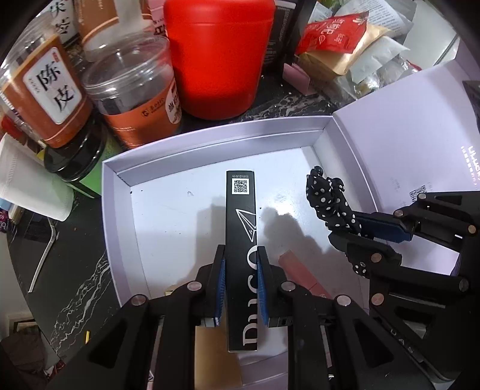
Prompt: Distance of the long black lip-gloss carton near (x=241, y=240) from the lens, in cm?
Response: Roughly 10.4 cm from the viewpoint.

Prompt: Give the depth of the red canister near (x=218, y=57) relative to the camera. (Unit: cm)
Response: Around 11.9 cm.

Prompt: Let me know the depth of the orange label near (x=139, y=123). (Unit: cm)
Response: Depth: 13.4 cm.

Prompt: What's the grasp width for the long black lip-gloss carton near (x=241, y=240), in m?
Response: Around 0.018 m across.

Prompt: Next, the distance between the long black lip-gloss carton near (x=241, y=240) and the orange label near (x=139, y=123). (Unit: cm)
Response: Just about 13.2 cm.

